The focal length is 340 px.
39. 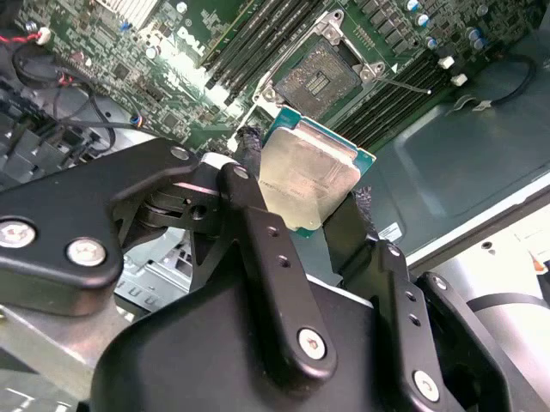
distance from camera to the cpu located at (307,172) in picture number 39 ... 14.5 cm
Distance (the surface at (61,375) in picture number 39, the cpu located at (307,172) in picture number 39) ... 10.9 cm
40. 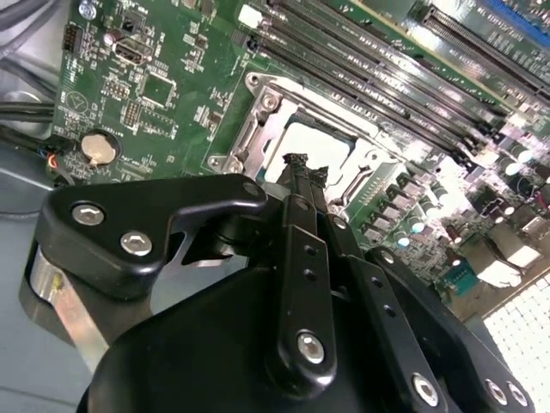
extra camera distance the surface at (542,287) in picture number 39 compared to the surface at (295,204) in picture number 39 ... 26.3 cm
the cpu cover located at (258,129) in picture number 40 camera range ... 19.3 cm
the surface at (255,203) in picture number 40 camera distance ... 11.1 cm
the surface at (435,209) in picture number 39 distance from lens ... 23.6 cm
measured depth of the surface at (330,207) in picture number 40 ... 22.2 cm
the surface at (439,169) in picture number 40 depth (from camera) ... 21.1 cm
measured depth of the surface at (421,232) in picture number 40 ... 23.9 cm
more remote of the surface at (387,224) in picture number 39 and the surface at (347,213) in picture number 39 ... the surface at (387,224) in picture number 39
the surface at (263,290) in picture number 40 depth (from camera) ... 8.1 cm
